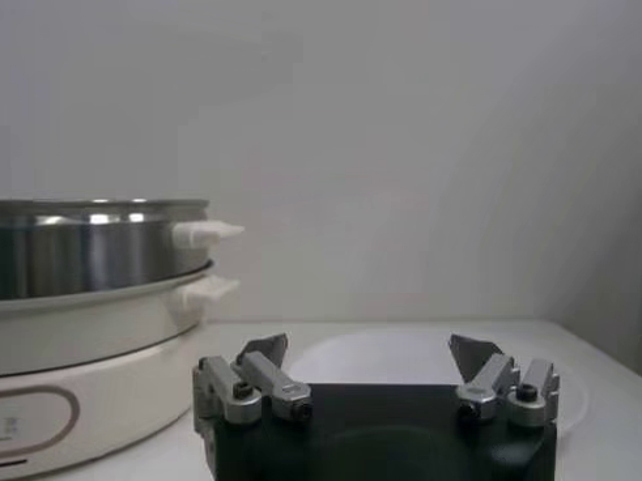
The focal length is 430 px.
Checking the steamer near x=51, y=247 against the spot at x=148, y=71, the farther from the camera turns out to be the spot at x=148, y=71.
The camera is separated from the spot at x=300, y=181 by 30 inches.
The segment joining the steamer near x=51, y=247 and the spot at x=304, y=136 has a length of 19 inches.
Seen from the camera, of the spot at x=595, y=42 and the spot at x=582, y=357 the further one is the spot at x=595, y=42.
